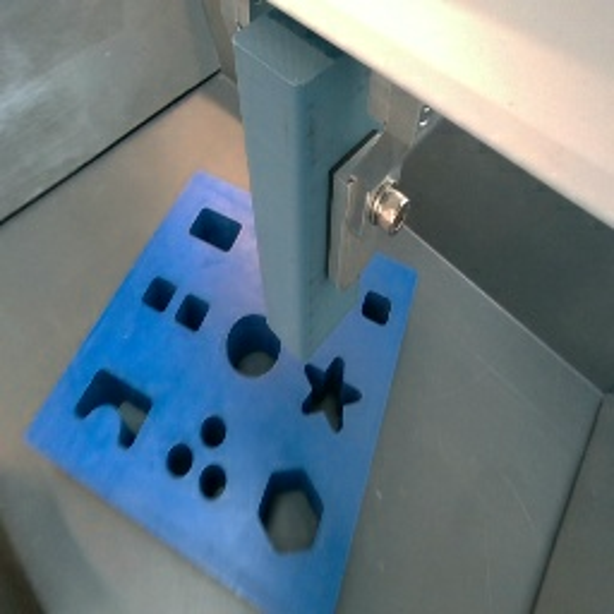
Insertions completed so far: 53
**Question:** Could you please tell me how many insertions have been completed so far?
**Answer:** 53 insertions.

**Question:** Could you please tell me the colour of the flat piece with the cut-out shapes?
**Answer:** The flat piece with the cut-out shapes is blue.

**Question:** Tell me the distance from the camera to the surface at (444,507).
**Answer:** Along the camera's viewing axis, the surface at (444,507) is 299 millimeters out.

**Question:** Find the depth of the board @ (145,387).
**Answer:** The camera is separated from the board @ (145,387) by 278 millimeters.

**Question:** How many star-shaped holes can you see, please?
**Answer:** There is one star-shaped hole.

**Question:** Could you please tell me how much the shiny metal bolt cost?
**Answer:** I'm sorry, but I can't tell the bolt's price from the photo.

